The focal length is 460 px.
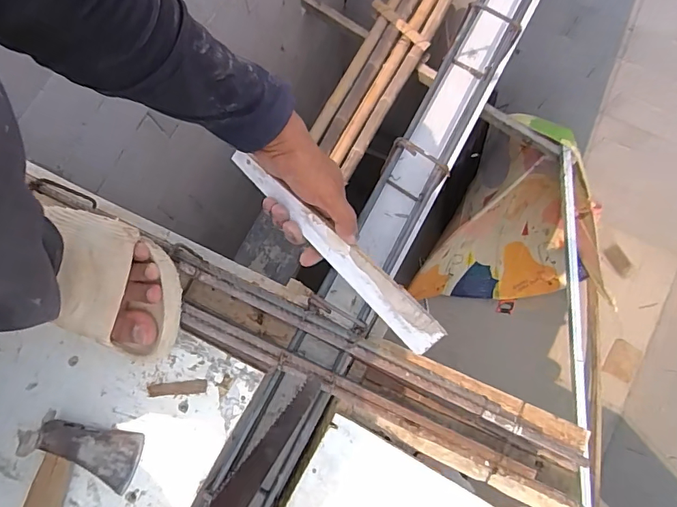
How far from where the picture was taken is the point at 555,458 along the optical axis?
567mm

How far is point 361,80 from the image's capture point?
2166 mm

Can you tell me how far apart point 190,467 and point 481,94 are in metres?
0.61

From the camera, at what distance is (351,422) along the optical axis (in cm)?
49.2

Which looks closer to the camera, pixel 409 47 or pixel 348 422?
pixel 348 422

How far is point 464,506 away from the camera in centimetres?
47.2

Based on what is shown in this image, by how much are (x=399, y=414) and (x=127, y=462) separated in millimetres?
280

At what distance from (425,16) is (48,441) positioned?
2211mm

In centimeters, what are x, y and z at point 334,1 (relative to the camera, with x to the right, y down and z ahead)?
(-2.0, -136.5, 250.3)

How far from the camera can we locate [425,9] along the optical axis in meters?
2.12

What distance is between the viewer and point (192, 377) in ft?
1.62

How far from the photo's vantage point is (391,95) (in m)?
2.06

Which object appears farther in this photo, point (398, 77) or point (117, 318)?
point (398, 77)

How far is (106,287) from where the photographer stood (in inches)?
17.94

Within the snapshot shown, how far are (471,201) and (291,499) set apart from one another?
8.121 feet

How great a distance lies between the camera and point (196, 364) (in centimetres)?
49.6

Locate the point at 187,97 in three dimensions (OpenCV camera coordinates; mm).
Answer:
(-124, -129, 382)

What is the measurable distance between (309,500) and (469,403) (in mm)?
191

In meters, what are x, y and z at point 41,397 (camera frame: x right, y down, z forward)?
(-0.318, 0.154, 0.496)

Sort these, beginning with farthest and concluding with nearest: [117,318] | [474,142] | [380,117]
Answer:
[474,142] > [380,117] > [117,318]

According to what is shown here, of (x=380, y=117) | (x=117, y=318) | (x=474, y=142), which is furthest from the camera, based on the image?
(x=474, y=142)

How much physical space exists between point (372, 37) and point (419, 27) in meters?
0.23
